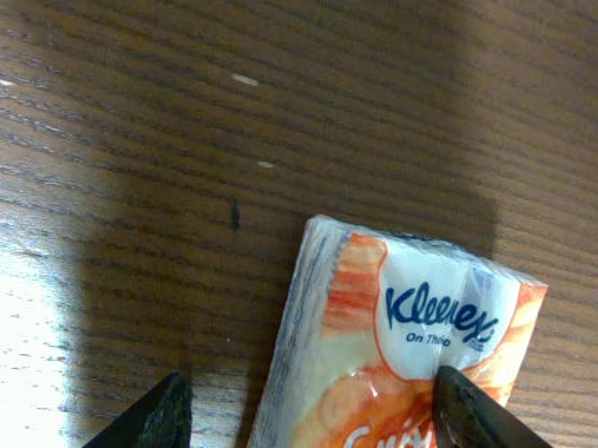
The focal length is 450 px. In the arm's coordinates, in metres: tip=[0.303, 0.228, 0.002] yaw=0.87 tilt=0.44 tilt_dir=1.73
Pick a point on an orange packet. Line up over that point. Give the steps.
Orange packet: pixel (404, 306)
Going straight down, the gripper lands at: (302, 411)
Error right in the picture ≈ 0.016 m
Error up in the picture ≈ 0.025 m
Picture right, in the arm's axes = (cos(yaw), sin(yaw)) = (cos(0.87), sin(0.87)) = (0.645, 0.764)
Picture up, in the arm's axes = (-sin(yaw), cos(yaw)) = (-0.764, 0.645)
Move = error right × picture right + error up × picture up = 0.016 × (0.645, 0.764) + 0.025 × (-0.764, 0.645) = (-0.009, 0.028) m
New position = tip + move = (0.303, 0.228) + (-0.009, 0.028) = (0.294, 0.256) m
Distance to move = √((-0.009)² + 0.028²) = 0.029 m
Lined up to begin with (within 0.02 m)? 0.029 ≥ 0.02, so no
